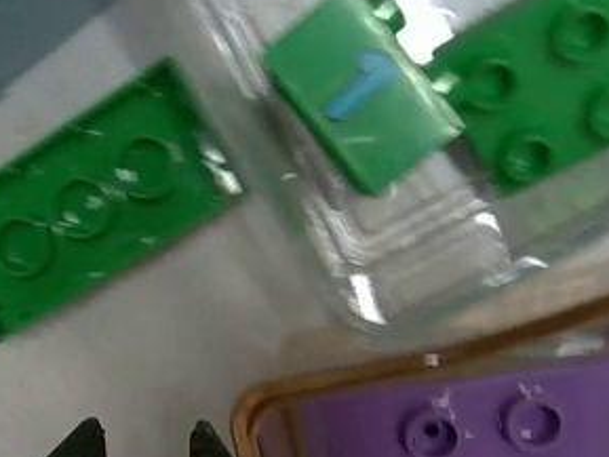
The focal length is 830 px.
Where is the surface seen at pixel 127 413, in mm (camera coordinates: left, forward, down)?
(40, 181, 42)

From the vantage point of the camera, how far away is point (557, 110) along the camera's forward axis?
0.159 m

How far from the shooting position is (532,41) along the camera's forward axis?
0.505 feet

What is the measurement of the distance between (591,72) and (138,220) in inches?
3.50

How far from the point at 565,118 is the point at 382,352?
0.058 m

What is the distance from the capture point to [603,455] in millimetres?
142

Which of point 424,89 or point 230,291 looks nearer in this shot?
point 424,89

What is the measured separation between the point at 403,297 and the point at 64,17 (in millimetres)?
90

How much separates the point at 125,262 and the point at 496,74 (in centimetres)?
8.0

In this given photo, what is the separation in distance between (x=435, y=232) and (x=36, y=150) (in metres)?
0.084

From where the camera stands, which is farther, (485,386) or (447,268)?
(447,268)

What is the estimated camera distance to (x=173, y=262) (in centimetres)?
18.0

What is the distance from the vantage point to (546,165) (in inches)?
6.37

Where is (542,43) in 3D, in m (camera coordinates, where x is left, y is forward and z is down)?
(-0.040, 0.154, -0.031)

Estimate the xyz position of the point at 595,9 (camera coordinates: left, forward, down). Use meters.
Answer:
(-0.046, 0.149, -0.035)

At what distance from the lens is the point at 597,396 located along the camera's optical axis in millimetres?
142

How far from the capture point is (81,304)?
0.181m

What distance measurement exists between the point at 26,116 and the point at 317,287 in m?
0.074

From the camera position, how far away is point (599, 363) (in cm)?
14.3

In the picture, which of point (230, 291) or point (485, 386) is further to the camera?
point (230, 291)

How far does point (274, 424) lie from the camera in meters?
0.172
